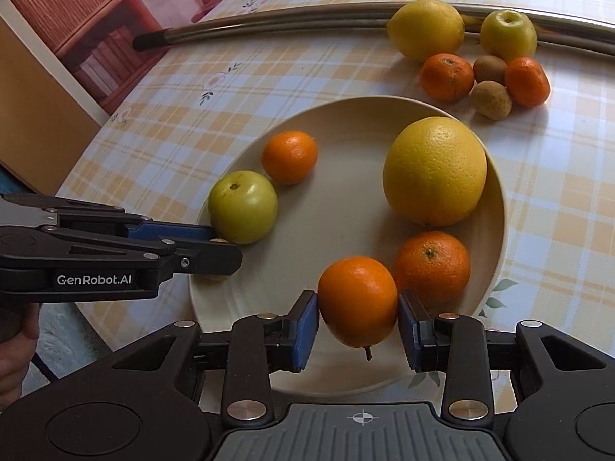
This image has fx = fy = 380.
Real-world size, the small brown fruit located at (489, 96) vs the lemon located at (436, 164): the larger one is the lemon.
Vertical direction of the small brown fruit located at (489, 96) from the green apple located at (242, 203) in the frame: up
Carrying the beige plate located at (338, 214) to the lemon means a horizontal move to the right in the frame.
Left/right direction to push the green apple to the small brown fruit located at (489, 96): right.
The beige plate located at (338, 214) is the target; the vertical direction the small brown fruit located at (489, 96) needs to travel in the image is down.
